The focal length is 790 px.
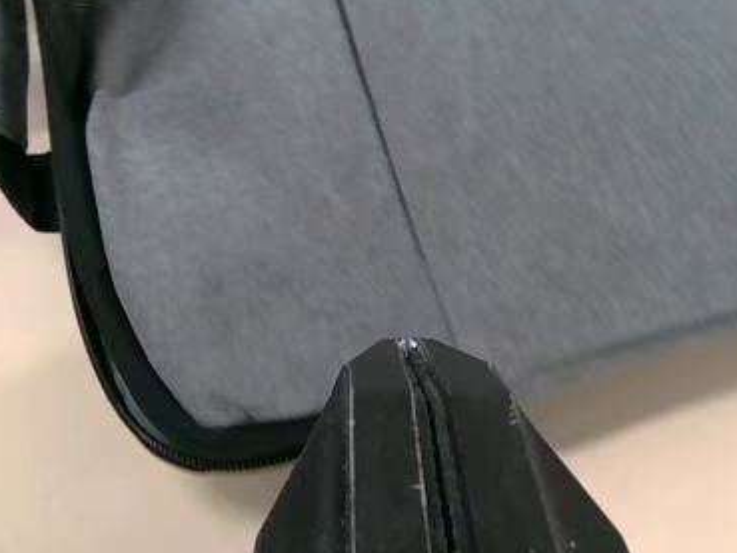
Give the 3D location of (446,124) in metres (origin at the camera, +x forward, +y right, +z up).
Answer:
(0.195, 0.019, 0.037)

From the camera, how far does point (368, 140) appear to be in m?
0.195

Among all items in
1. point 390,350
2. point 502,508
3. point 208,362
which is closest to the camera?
point 502,508

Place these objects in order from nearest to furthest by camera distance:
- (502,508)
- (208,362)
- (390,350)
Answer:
(502,508) → (390,350) → (208,362)

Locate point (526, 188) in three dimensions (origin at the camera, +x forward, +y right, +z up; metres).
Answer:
(0.187, 0.037, 0.021)

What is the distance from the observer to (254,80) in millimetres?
204

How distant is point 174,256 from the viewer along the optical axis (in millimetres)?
186

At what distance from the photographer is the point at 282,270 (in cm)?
18.0

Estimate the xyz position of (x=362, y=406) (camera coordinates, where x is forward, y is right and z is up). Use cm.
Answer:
(7.5, -0.1, -1.2)

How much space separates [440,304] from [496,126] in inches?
1.98

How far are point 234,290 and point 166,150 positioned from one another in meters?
0.045

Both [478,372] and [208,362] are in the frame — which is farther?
[208,362]

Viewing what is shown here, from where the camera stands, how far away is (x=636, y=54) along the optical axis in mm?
205

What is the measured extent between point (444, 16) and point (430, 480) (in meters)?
0.169

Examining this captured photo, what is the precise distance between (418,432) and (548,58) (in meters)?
0.156

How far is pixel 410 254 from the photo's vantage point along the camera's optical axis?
0.589 ft

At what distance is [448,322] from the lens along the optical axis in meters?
0.173

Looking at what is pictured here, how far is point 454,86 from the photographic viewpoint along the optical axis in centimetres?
20.0

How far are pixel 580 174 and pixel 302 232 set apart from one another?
68 mm

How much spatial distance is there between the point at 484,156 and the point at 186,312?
0.080 m

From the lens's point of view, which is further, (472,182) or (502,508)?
(472,182)

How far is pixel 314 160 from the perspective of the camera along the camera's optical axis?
0.193 m

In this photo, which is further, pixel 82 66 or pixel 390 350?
pixel 82 66
